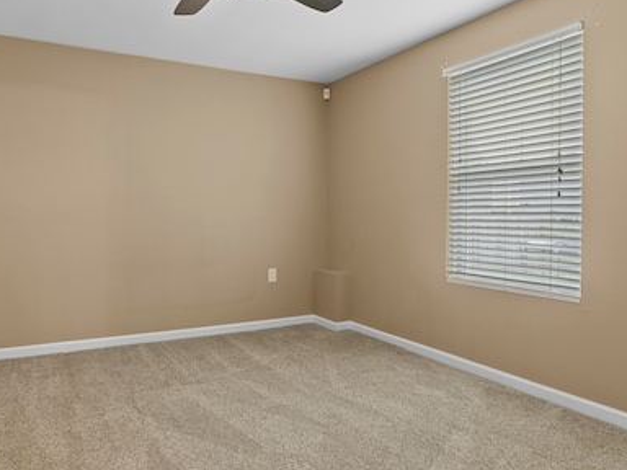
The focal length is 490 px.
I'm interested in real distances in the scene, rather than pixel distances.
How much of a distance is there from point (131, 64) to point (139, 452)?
3.00 metres

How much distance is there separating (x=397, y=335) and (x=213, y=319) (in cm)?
159

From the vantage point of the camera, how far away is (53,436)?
2.27 m

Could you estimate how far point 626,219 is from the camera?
2633 millimetres

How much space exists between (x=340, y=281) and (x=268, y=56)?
2086 millimetres

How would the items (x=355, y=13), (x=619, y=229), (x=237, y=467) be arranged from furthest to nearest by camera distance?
(x=355, y=13)
(x=619, y=229)
(x=237, y=467)

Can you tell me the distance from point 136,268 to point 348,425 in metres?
2.26

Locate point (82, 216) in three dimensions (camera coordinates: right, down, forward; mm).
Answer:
(-1827, -150, 3692)

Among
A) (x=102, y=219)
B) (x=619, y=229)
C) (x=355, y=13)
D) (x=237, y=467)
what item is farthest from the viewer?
(x=102, y=219)

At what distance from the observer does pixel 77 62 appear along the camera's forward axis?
11.9 ft

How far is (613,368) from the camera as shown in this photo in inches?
107

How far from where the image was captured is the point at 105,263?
3802mm

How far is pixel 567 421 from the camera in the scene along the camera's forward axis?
271cm

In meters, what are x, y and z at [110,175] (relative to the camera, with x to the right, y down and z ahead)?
(-1.64, -0.48, 3.79)

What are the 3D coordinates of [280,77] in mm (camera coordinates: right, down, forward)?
(-332, -1496, 4585)

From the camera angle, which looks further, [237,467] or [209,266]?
[209,266]

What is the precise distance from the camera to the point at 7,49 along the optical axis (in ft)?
11.0

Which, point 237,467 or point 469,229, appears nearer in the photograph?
point 237,467

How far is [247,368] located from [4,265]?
1.95 m

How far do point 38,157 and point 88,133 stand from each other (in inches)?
16.6

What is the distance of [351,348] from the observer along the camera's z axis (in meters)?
3.99

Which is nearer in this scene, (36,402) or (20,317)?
(36,402)

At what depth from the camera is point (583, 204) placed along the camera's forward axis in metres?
2.81
